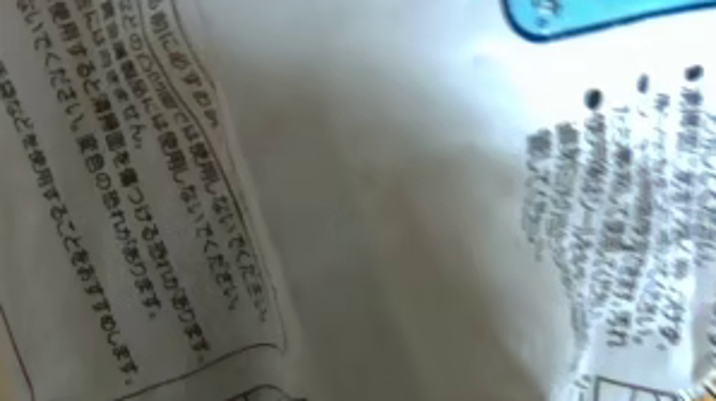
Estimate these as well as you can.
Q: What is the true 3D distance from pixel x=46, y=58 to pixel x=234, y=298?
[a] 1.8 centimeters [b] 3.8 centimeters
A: b
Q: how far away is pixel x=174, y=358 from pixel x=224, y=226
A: 2.0 centimeters
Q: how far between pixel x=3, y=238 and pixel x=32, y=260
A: 0.5 centimeters
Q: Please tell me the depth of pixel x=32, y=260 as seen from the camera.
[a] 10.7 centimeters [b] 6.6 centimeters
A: a
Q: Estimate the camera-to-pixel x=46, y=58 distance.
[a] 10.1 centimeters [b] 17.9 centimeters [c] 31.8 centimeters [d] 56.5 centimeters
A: a
